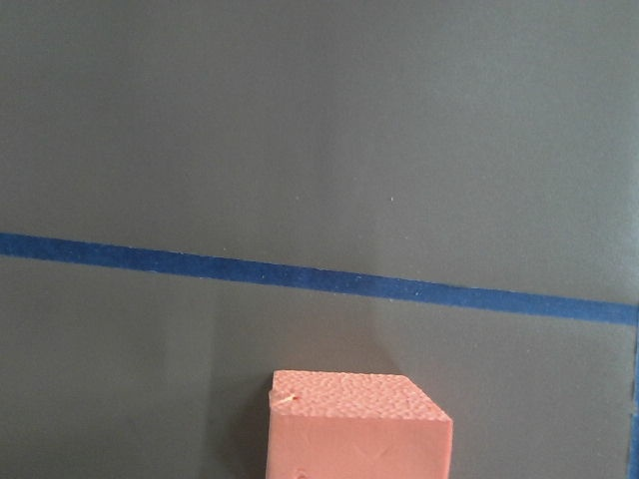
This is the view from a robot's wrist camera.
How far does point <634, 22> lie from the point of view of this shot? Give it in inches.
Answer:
9.3 inches
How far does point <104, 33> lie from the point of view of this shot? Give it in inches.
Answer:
8.3 inches
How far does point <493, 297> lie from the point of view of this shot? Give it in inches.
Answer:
8.9 inches
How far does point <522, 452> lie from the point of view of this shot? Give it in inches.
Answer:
8.8 inches
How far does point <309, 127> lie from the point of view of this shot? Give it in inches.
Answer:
8.5 inches
